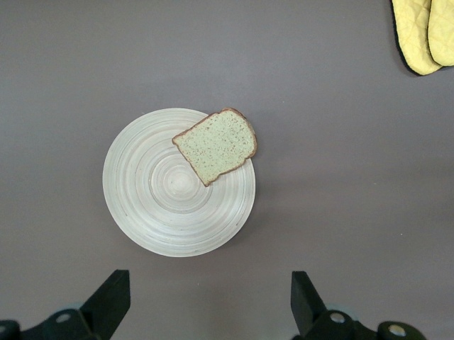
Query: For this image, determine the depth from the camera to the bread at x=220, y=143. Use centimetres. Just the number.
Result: 50.7
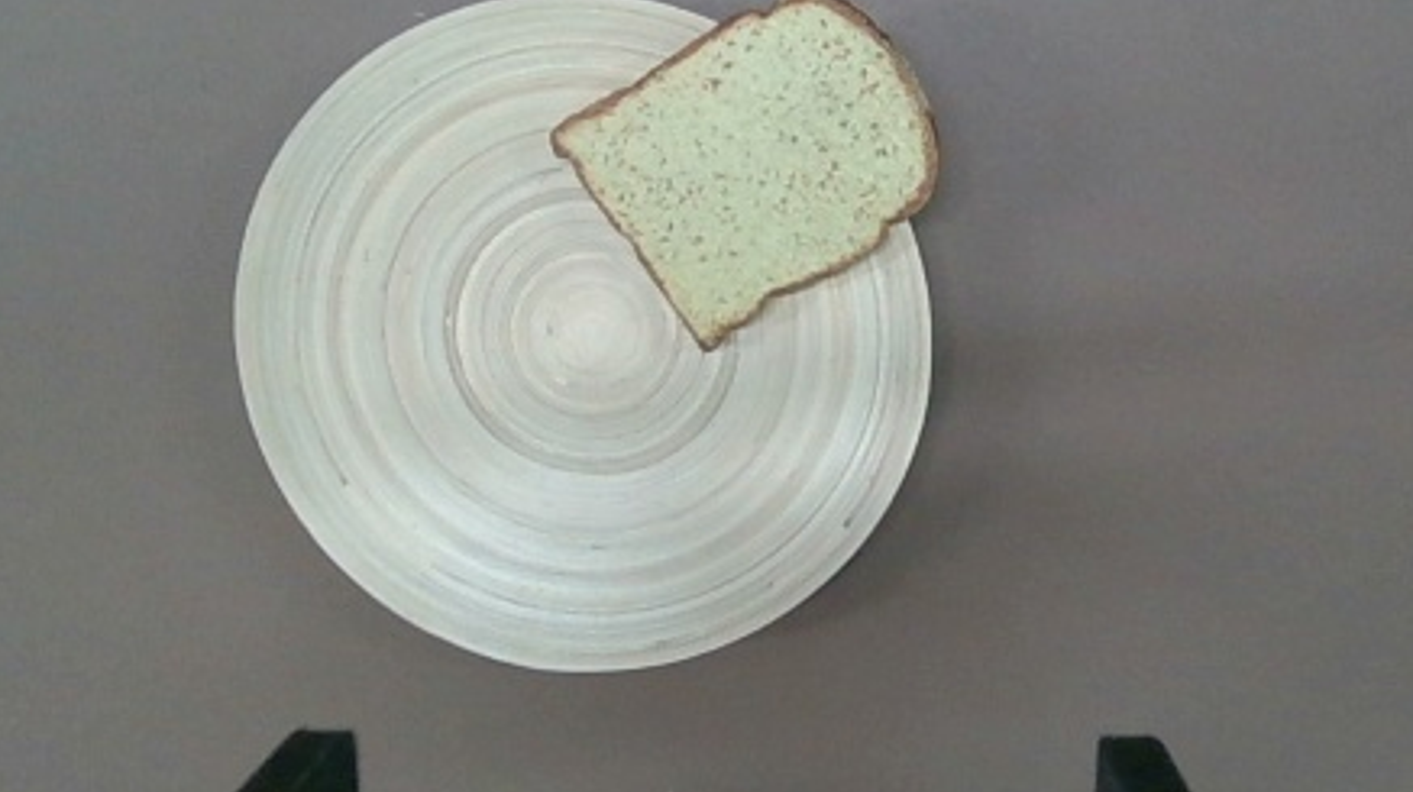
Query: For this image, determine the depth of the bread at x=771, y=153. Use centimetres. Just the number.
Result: 50.7
